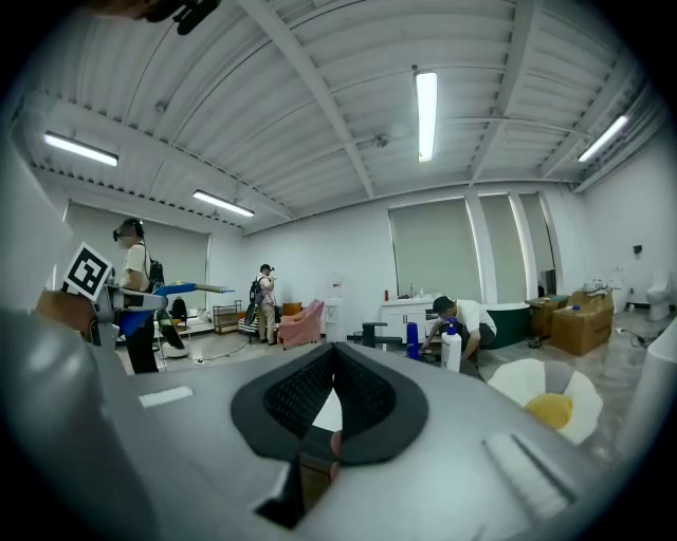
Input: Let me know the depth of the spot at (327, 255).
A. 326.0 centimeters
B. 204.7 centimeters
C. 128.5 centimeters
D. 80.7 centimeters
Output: A
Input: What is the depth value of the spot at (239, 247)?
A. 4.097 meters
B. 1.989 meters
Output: A
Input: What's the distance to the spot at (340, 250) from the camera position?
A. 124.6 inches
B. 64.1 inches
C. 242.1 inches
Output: A
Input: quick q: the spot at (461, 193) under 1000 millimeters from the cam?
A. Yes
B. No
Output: B
